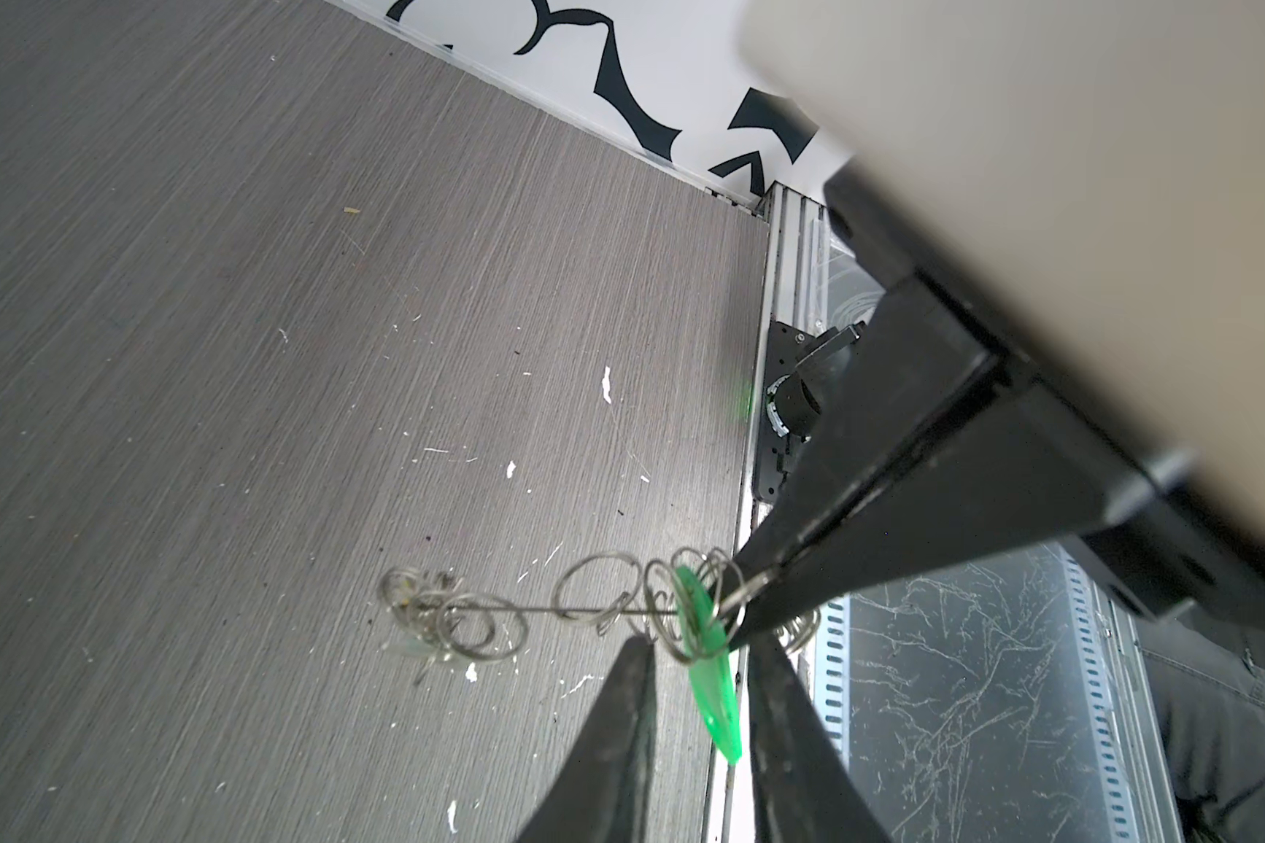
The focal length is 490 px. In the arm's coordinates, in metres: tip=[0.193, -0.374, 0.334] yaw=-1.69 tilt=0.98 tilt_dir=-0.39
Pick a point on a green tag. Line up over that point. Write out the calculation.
Green tag: pixel (702, 631)
Where the gripper would land: (532, 653)
Error right in the picture: about 0.004 m
Error up in the picture: about 0.007 m
Picture right, in the arm's axes = (cos(yaw), sin(yaw)) = (cos(-1.69), sin(-1.69)) = (-0.119, -0.993)
Picture up, in the arm's axes = (-sin(yaw), cos(yaw)) = (0.993, -0.119)
Move = error right * picture right + error up * picture up = 0.004 * (-0.119, -0.993) + 0.007 * (0.993, -0.119) = (0.006, -0.005) m
Goal = tip + move = (0.193, -0.374) + (0.006, -0.005) = (0.199, -0.379) m
Length of the move = sqrt(0.006^2 + (-0.005)^2) = 0.008 m
Lined up to begin with (within 0.02 m)? 0.008 < 0.02, so yes
